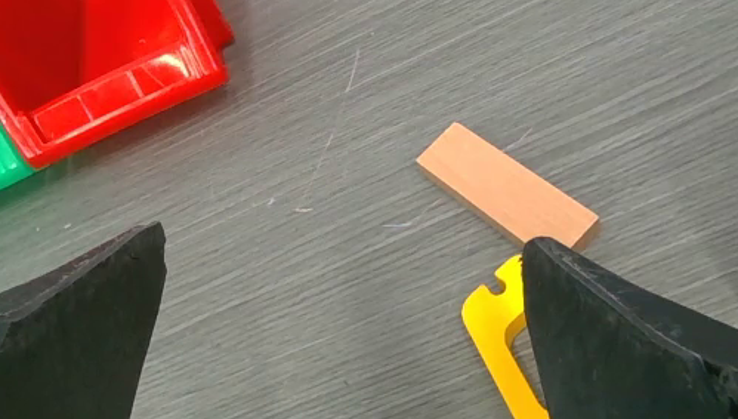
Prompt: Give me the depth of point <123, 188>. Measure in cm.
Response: 34.8

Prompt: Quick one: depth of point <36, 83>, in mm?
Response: 352

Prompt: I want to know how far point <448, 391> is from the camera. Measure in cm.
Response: 24.2

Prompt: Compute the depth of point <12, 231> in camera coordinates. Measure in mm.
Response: 362

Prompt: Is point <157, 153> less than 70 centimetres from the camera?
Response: yes

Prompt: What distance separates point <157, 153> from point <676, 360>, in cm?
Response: 31.6

